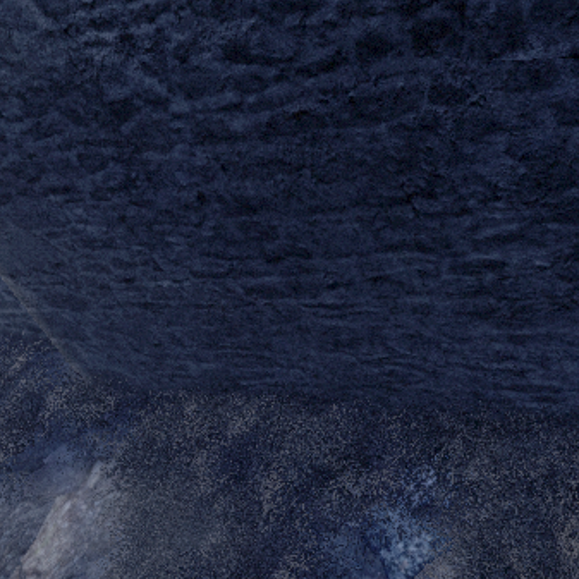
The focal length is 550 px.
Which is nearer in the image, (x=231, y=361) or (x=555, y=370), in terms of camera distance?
(x=555, y=370)

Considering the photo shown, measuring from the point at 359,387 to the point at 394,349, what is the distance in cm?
57

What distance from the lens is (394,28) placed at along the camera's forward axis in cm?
222

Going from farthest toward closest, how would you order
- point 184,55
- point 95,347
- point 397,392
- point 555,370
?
point 95,347, point 397,392, point 555,370, point 184,55

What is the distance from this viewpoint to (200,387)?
499 centimetres

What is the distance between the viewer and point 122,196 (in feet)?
11.4

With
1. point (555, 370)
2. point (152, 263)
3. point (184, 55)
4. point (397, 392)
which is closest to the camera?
point (184, 55)

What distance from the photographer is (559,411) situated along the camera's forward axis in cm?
379

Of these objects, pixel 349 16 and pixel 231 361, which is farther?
pixel 231 361

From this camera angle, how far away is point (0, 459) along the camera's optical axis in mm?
5167

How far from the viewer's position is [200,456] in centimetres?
451

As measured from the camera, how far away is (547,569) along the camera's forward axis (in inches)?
130

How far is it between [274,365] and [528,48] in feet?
9.53

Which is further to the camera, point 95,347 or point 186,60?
point 95,347

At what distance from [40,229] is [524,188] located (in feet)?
10.7

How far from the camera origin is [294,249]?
133 inches

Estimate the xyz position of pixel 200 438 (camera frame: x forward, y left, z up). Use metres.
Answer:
(4.59, 0.72, -1.14)

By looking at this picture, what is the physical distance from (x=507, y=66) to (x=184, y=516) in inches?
140

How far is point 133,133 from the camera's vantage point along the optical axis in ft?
9.97

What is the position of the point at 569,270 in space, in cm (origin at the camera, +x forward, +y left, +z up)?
(293, -142, 12)

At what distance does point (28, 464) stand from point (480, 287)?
446 cm

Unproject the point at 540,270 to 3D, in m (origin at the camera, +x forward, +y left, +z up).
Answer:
(2.98, -1.30, 0.12)

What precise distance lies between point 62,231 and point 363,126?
2.42m
